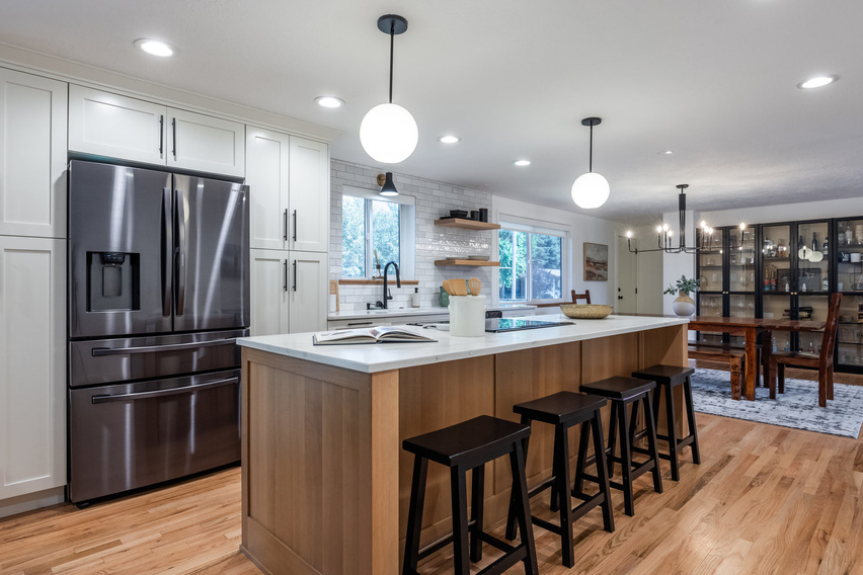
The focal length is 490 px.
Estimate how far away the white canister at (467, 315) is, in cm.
207.2
